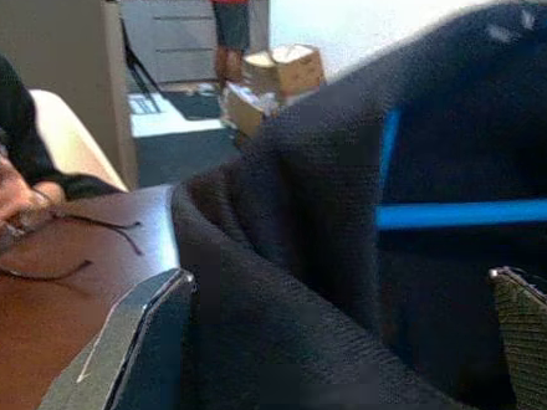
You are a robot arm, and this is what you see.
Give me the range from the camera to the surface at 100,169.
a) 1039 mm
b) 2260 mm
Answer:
a) 1039 mm
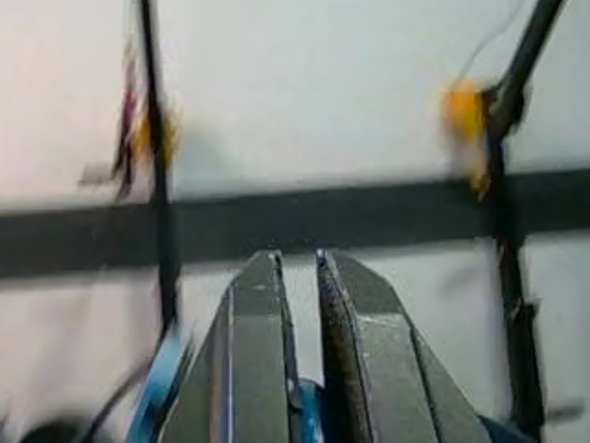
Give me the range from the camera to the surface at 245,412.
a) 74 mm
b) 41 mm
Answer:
a) 74 mm
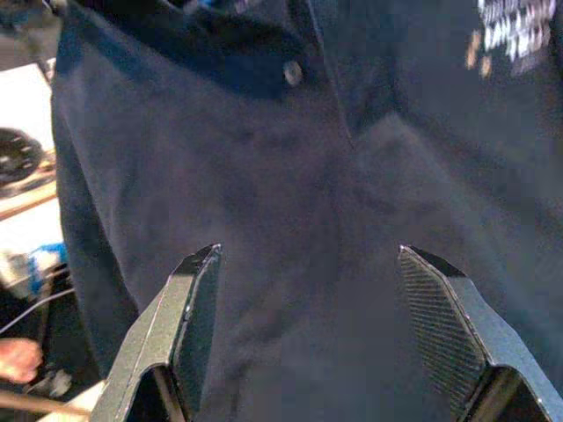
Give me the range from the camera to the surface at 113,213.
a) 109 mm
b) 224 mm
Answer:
b) 224 mm
